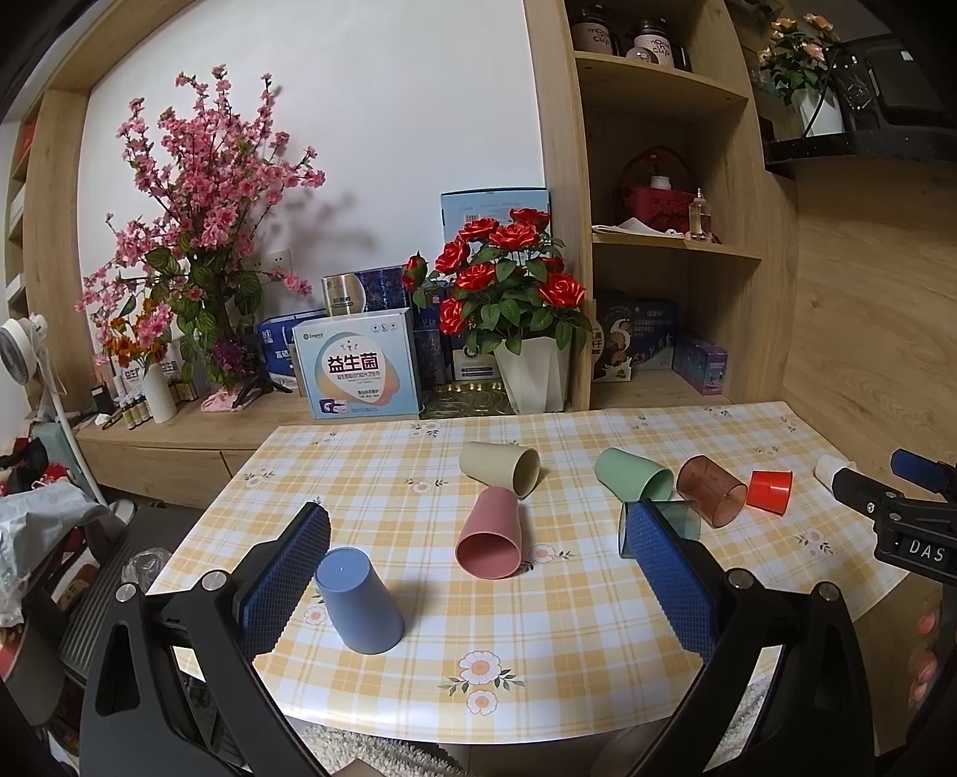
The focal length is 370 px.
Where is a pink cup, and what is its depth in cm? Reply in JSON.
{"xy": [493, 519], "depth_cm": 38.2}
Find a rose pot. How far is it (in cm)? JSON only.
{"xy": [536, 376], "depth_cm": 71.5}
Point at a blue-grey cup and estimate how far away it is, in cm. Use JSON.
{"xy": [360, 605], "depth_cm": 26.5}
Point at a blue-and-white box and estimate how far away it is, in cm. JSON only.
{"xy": [357, 360], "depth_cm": 78.6}
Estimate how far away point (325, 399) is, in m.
0.827
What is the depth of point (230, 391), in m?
1.002
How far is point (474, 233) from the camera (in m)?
0.605
